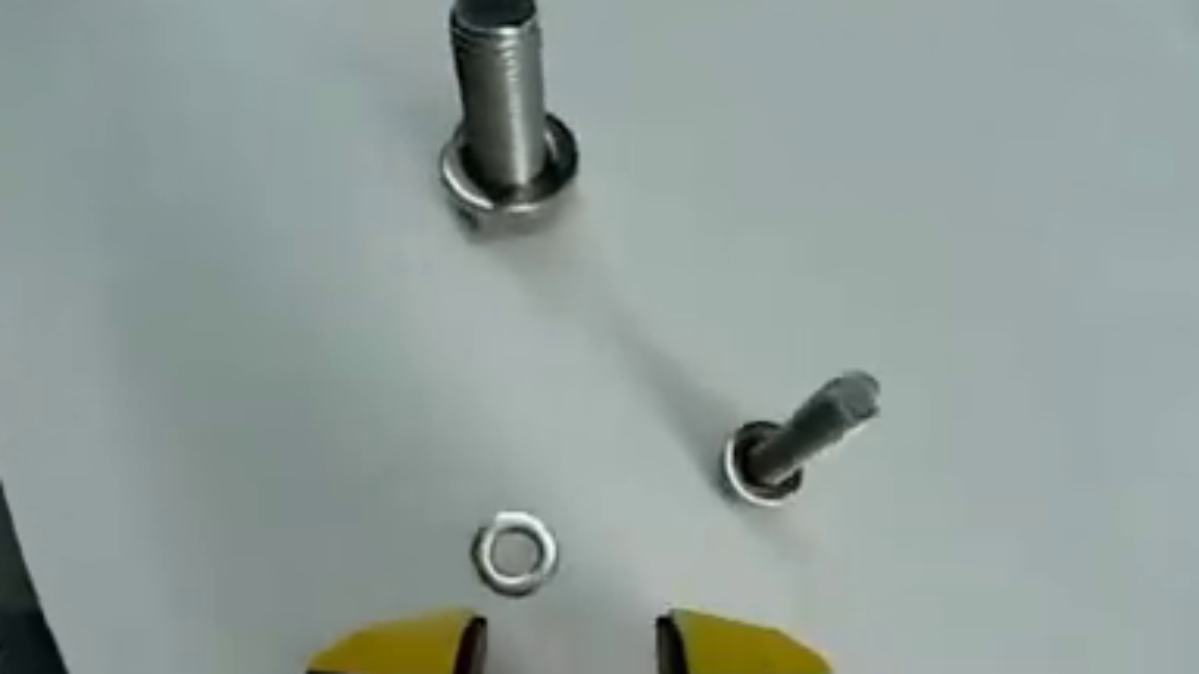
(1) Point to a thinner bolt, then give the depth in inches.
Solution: (800,432), 4.5 inches
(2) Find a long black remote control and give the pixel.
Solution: No long black remote control visible
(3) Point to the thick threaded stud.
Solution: (501,107)
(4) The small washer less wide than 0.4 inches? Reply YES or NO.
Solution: NO
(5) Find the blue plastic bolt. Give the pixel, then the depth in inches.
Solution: Blue plastic bolt not found
